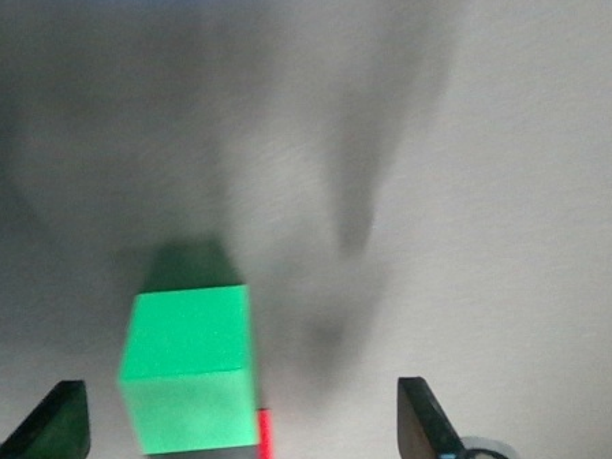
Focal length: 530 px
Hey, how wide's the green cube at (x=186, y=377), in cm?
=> 3.5
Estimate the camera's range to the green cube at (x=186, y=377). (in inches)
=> 5.5
